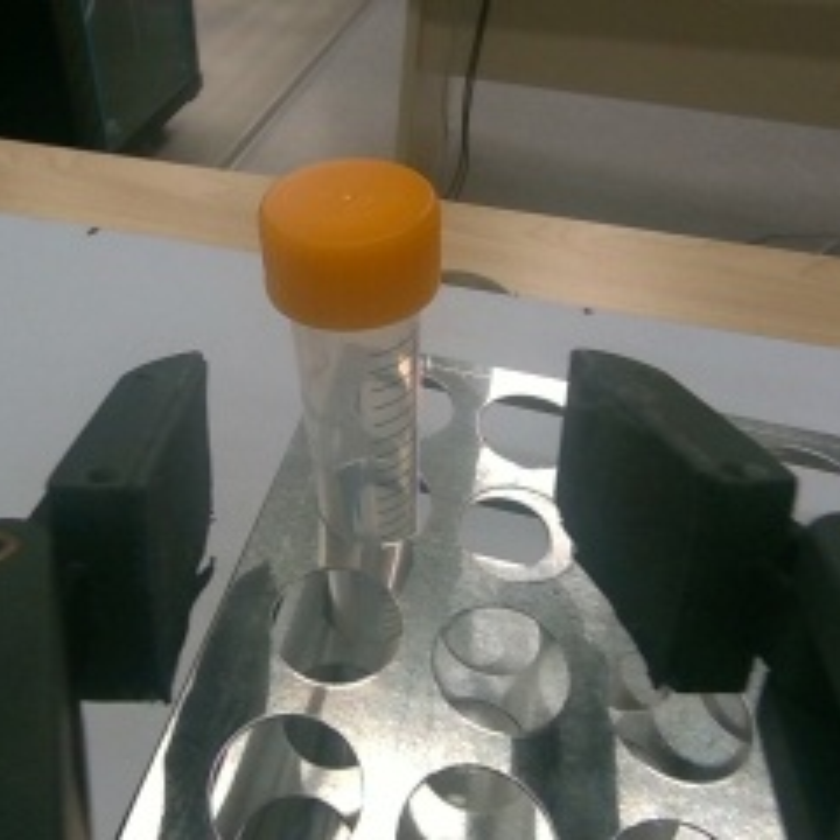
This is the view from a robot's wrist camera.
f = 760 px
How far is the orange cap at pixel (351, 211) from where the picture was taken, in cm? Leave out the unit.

8.6

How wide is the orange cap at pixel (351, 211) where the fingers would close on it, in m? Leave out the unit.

0.020

